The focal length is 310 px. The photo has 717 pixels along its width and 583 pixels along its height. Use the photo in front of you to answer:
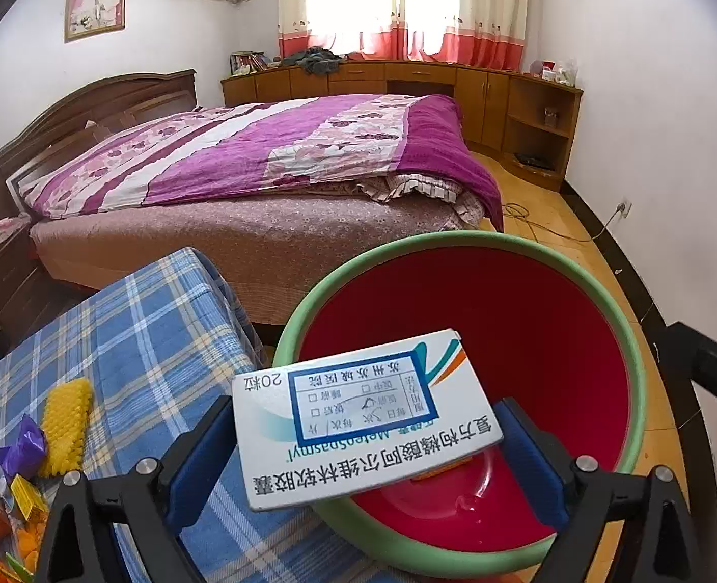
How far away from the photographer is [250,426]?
92 millimetres

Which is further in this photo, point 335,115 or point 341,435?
point 335,115

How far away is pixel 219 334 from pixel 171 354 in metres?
0.043

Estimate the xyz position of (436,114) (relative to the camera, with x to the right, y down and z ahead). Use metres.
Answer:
(0.290, -0.682, 1.035)

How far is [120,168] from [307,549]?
1.628 meters

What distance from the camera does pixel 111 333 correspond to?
22.6 cm

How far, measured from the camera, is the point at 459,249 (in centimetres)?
25.2

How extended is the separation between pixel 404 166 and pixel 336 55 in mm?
2886

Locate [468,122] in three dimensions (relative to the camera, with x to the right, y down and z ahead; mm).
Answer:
(930, -1478, 2302)

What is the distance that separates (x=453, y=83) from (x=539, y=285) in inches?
107.66

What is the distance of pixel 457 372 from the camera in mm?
109

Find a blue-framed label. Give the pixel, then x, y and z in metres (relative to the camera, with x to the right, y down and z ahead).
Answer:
(368, 425), at (0.003, 0.043, 0.095)

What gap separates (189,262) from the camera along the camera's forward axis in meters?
0.306

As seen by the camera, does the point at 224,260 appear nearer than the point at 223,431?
No

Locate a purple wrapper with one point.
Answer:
(22, 445)

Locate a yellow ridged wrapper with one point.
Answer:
(68, 422)

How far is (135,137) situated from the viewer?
1420mm

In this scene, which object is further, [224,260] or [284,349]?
[224,260]

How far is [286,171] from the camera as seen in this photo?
62.3cm

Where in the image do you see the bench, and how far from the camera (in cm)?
(144, 330), 22.8 cm

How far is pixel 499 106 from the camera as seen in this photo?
79.32 inches
